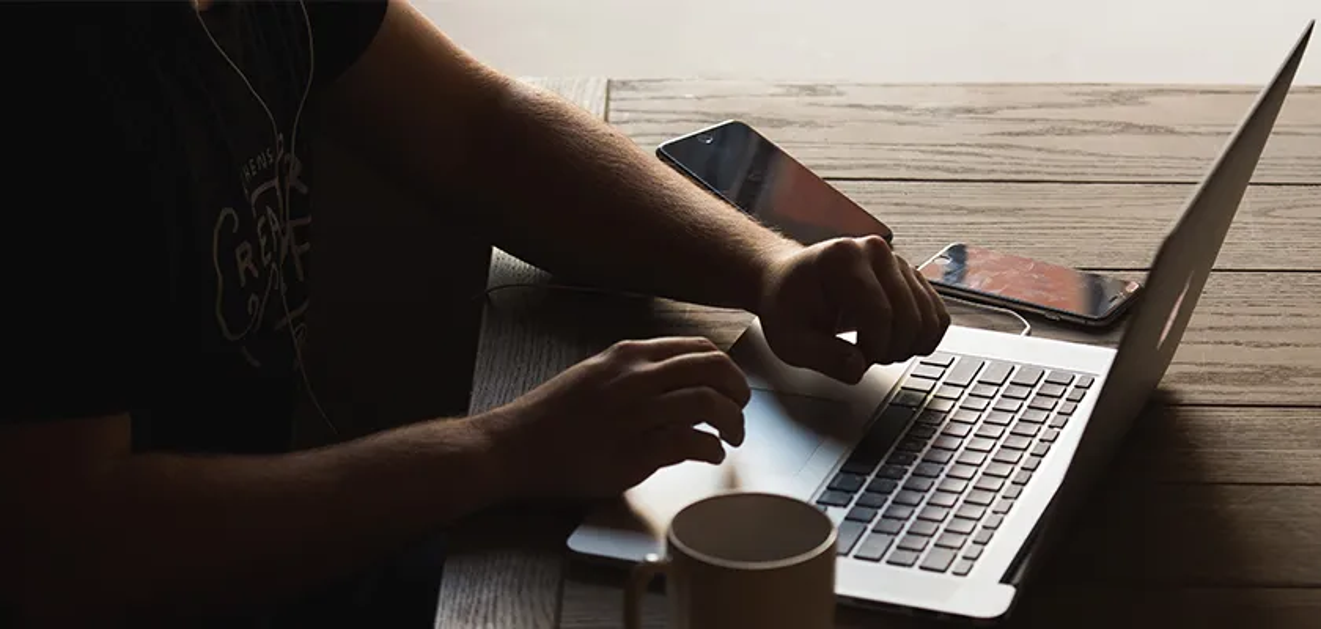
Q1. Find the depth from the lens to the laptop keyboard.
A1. 4.4 feet.

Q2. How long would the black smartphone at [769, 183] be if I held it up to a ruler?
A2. 0.5 feet.

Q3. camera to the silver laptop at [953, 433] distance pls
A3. 4.5 feet.

